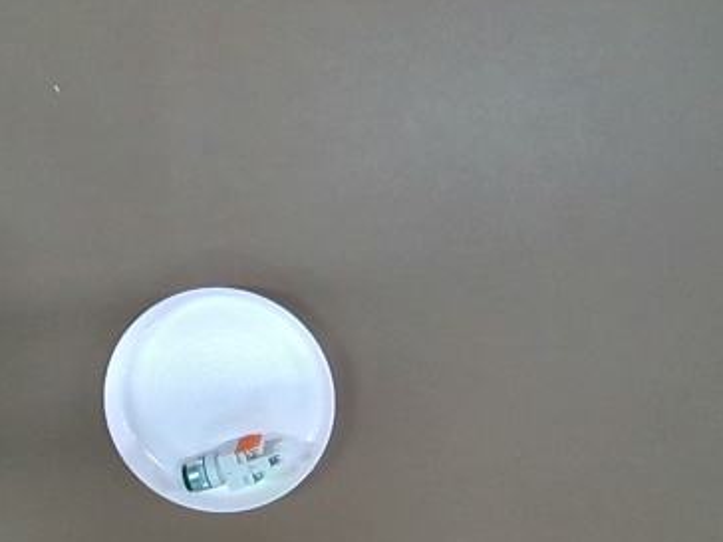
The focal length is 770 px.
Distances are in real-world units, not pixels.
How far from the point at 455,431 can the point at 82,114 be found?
0.391 metres

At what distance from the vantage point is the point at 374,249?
61.2 cm

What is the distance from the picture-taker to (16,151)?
598 millimetres

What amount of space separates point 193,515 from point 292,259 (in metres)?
0.231

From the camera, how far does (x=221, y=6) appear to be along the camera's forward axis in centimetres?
59.1

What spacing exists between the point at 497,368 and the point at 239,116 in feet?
0.938

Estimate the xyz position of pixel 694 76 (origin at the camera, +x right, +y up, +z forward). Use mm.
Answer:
(253, 148, 603)

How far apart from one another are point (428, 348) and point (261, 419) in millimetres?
147

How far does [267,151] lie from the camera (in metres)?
0.602

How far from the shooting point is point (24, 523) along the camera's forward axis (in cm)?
62.7

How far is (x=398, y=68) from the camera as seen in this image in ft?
1.962

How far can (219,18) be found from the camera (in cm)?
59.2

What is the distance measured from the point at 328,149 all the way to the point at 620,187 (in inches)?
9.00

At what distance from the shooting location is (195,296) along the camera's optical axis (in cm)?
60.0

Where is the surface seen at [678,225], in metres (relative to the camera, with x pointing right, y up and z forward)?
(0.247, 0.035, 0.614)

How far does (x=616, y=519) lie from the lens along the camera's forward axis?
2.089 feet

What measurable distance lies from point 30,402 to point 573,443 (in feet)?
1.466

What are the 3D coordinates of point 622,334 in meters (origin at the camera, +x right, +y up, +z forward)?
(0.207, -0.051, 0.622)
